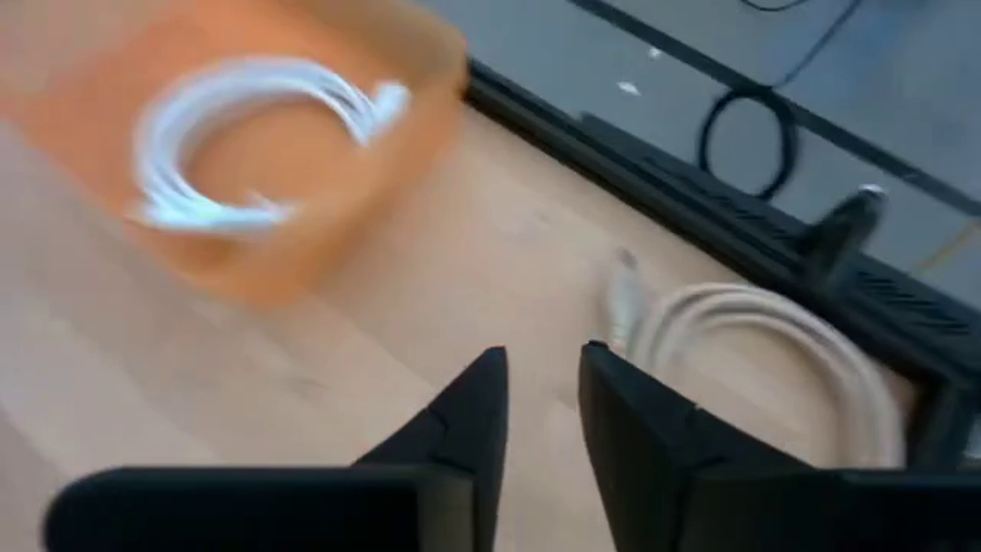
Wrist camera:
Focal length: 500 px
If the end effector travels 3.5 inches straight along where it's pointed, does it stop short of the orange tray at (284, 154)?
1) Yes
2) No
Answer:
1
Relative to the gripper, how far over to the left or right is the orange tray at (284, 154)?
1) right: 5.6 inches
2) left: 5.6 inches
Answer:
2
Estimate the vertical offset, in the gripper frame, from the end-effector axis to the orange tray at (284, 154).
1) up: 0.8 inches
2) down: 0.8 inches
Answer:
1
